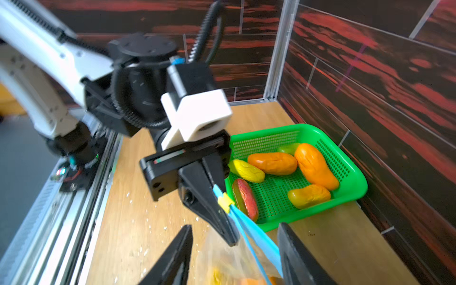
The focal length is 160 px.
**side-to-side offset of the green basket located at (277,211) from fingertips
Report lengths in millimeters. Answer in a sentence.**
With respect to the gripper tips, the lateral displacement of the green basket located at (277,211) is 128 millimeters right.

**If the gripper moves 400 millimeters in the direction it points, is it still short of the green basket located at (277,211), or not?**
no

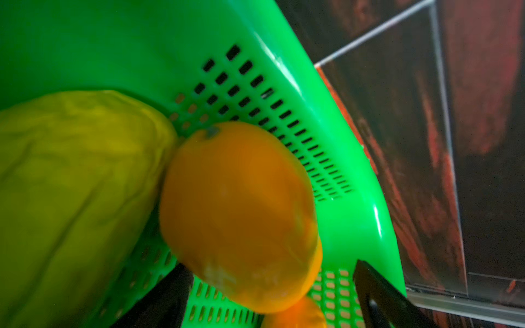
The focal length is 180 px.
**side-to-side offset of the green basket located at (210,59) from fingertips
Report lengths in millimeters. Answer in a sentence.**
With respect to the gripper tips, the lateral displacement of the green basket located at (210,59) is 25 millimeters left.

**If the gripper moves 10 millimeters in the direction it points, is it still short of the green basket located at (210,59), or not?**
yes

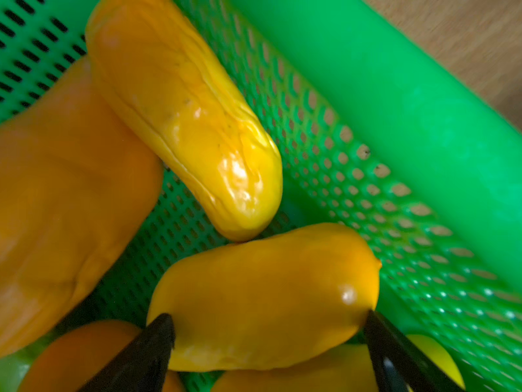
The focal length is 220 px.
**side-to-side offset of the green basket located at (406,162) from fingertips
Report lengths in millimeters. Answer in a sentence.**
With respect to the gripper tips, the lateral displacement of the green basket located at (406,162) is 36 millimeters right.

